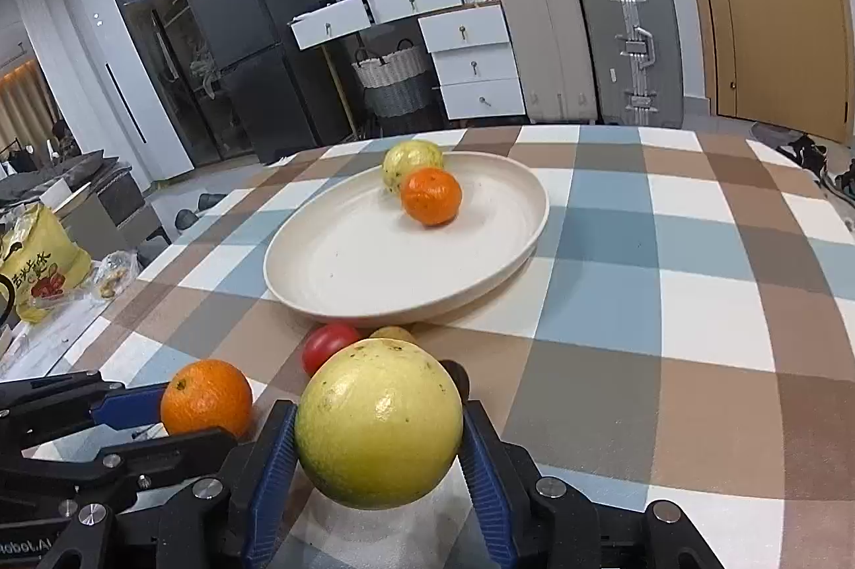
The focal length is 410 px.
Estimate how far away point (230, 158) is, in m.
2.880
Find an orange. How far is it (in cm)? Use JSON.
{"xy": [209, 393], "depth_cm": 14.4}
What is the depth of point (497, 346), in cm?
21.0
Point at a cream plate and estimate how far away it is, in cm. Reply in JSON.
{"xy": [349, 256], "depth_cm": 31.7}
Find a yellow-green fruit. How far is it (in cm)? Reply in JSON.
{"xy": [415, 154], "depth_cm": 31.9}
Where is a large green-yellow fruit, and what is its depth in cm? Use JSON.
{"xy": [378, 420], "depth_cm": 9.5}
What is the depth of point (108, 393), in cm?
15.4
